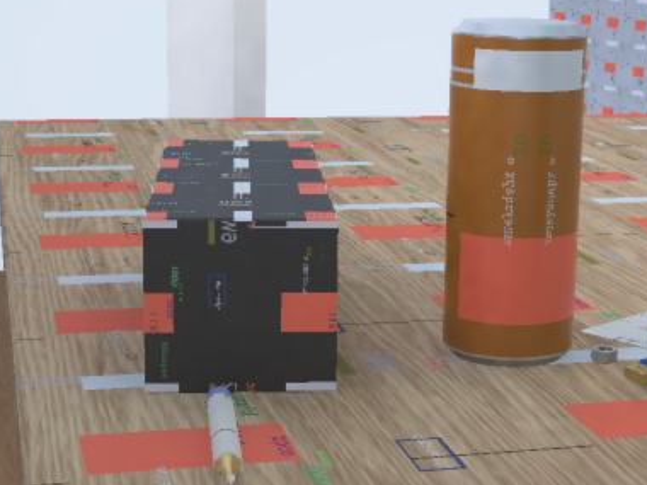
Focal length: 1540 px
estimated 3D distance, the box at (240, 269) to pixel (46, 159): 23 inches
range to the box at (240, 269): 22 inches
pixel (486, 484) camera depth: 19 inches
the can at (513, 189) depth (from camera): 23 inches
